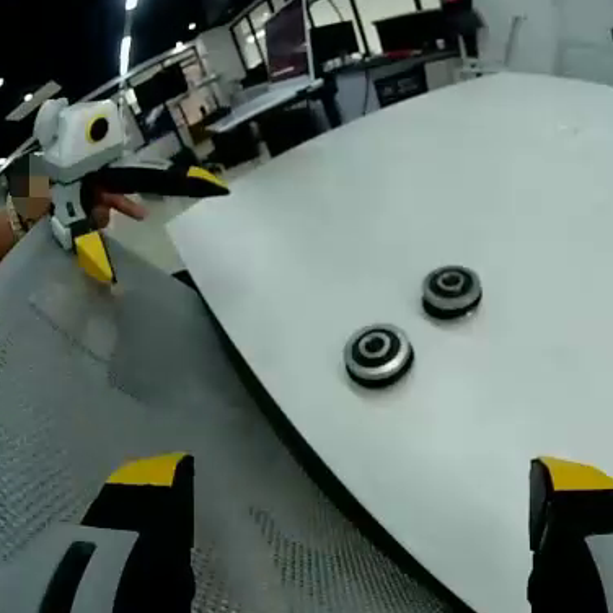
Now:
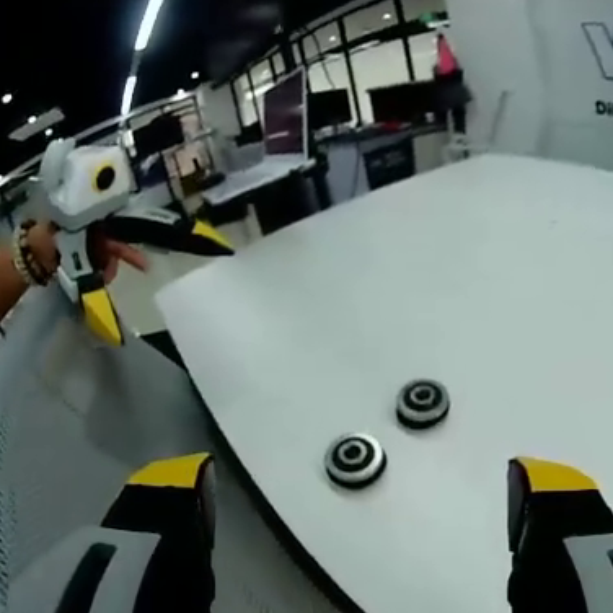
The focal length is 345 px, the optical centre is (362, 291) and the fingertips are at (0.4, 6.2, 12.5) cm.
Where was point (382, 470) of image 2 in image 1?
[407, 365]
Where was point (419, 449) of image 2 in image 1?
[447, 342]
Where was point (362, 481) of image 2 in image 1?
[385, 379]
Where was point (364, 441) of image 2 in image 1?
[387, 331]
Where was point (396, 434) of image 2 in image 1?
[422, 325]
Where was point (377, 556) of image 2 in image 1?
[405, 468]
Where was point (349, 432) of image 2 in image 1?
[372, 323]
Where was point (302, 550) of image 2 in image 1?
[324, 469]
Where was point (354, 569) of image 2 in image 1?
[379, 486]
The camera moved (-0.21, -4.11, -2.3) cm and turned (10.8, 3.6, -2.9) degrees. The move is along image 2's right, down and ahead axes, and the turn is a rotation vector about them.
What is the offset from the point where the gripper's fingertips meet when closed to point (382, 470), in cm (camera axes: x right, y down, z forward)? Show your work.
Same point in image 1: (407, 365)
Lens distortion: too large to triangulate
Depth ≈ 22.5 cm
Right of the camera ≈ 1.4 cm
Down from the camera ≈ 12.9 cm
Offset = (right, down, depth) - fingertips = (1.4, 12.9, 22.5) - (0.4, 6.2, 12.5) = (1.0, 6.7, 10.0) cm
Between the fingers? no
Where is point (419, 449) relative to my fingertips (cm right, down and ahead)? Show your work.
Same point in image 1: (447, 342)
Lens distortion: too large to triangulate
Depth ≈ 24.1 cm
Right of the camera ≈ 4.3 cm
Down from the camera ≈ 12.0 cm
Offset = (right, down, depth) - fingertips = (4.3, 12.0, 24.1) - (0.4, 6.2, 12.5) = (3.9, 5.8, 11.6) cm
Between the fingers? no
